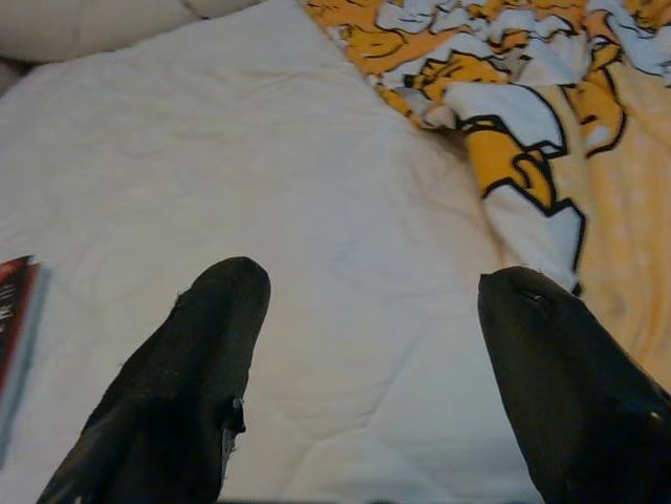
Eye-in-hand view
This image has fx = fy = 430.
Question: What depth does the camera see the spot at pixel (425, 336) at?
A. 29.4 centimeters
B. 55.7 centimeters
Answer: A

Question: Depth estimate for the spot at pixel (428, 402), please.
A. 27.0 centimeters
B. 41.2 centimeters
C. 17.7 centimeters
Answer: A

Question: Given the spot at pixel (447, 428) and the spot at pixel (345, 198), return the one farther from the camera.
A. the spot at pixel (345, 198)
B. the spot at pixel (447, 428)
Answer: A

